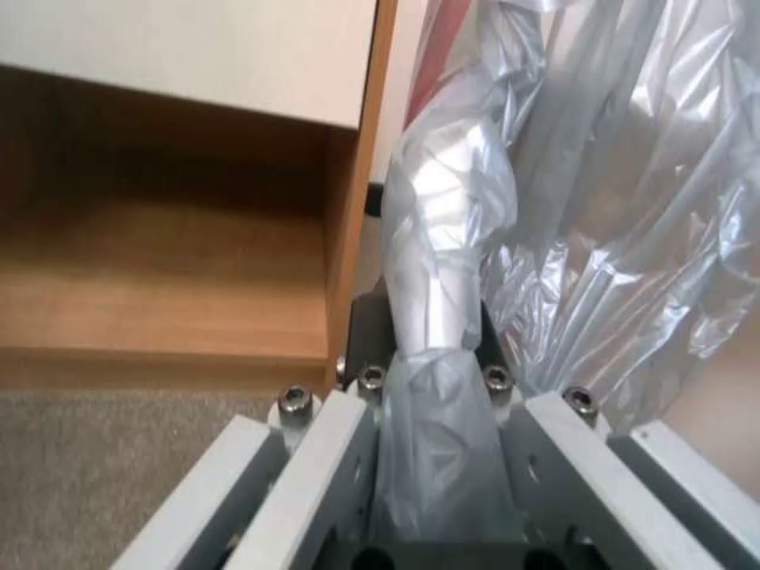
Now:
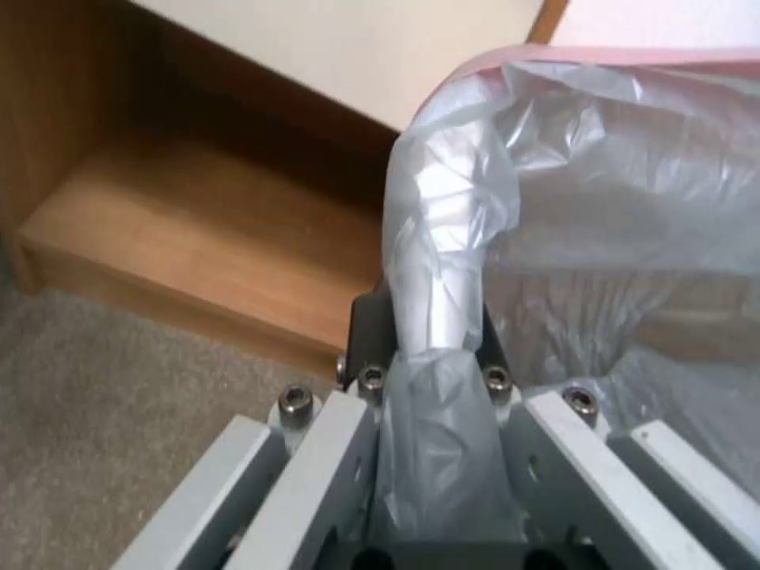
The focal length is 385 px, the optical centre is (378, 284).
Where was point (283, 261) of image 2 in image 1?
[217, 290]
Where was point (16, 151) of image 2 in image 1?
out of view
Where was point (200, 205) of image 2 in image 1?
[123, 259]
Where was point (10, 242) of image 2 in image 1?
out of view
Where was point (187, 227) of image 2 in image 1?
[110, 285]
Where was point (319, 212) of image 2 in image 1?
[251, 233]
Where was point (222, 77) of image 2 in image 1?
[134, 129]
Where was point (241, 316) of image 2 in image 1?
[177, 356]
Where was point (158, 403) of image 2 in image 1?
[104, 471]
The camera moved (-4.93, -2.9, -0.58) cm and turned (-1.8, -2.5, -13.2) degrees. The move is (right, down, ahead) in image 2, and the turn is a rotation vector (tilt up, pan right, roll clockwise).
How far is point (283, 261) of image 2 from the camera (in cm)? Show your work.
Match in image 1: (217, 290)
Lens distortion: small
Without the rotation = (217, 290) rotated by (1.8, 2.5, 13.2) degrees = (240, 244)
Disparity in x = 240 - 283 = -43 px
Pixels from centre = 240 - 378 = -138 px
Depth = (focal length * move right - pixels from centre * move ahead) / disparity = (385 * (-4.93) - (-138) * (-0.58)) / (-43) = (-1898.05 - 80.04) / (-43) = -1978.09 / (-43) = 46.0 cm
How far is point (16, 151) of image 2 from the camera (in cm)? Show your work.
Match in image 1: out of view, so can't triangulate
Estimated depth: about 34.4 cm
